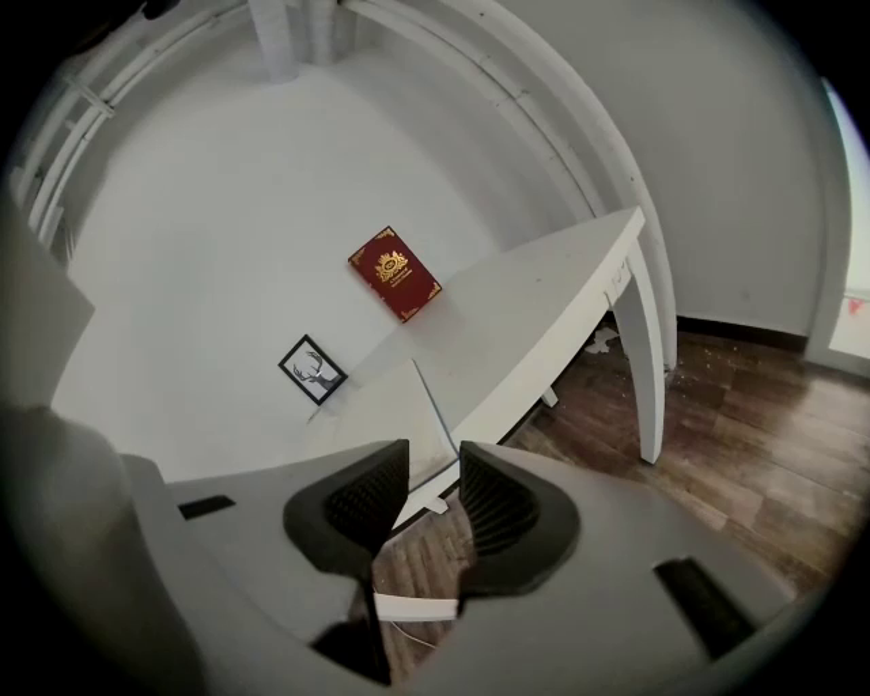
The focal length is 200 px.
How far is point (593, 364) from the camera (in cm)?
85.3
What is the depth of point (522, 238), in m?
0.758
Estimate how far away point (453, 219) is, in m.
0.677
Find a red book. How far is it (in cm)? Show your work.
Pixel: (385, 261)
Edge pixels: (375, 291), (415, 257)
Size in the image = sqrt((415 - 375)**2 + (291 - 257)**2) = 52 px
True size ~ 16.5 cm
Depth = focal length * true size / size in the image = 200 * 16.5 / 52 = 63.5 cm
